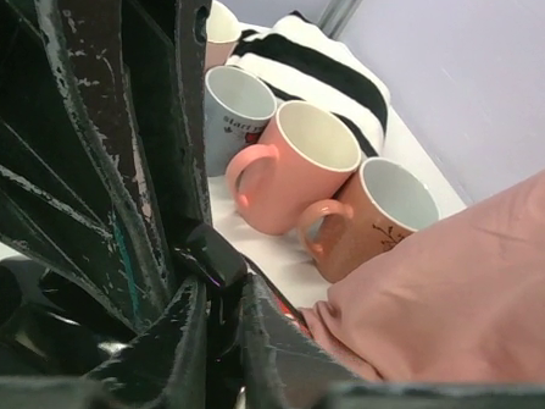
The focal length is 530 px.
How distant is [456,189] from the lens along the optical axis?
28.45 inches

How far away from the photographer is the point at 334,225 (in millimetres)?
448

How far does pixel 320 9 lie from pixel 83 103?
2.729 ft

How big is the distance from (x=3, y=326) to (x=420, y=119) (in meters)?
0.69

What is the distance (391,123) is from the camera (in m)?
0.76

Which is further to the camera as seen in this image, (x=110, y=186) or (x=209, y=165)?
(x=209, y=165)

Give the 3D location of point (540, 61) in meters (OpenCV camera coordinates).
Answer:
(0.309, -0.165, 0.642)

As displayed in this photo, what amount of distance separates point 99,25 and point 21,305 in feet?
0.34

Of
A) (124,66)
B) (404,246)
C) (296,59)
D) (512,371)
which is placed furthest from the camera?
(296,59)

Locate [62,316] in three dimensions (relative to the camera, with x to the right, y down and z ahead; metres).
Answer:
(-0.067, 0.036, 0.162)

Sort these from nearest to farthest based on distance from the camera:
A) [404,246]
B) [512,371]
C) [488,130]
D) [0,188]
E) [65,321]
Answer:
[0,188] < [65,321] < [404,246] < [512,371] < [488,130]

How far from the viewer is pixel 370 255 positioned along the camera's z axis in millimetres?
441

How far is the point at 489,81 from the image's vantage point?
69.0cm

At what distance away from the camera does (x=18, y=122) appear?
0.12m

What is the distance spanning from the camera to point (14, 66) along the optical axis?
0.378ft

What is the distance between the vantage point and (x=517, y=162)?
664mm

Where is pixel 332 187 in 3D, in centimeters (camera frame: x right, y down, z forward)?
(4.7, -1.3, 43.3)

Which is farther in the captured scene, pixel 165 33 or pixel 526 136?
pixel 526 136

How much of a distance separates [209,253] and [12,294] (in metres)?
0.07

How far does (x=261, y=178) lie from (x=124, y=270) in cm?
31.3

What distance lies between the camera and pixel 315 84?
0.60m
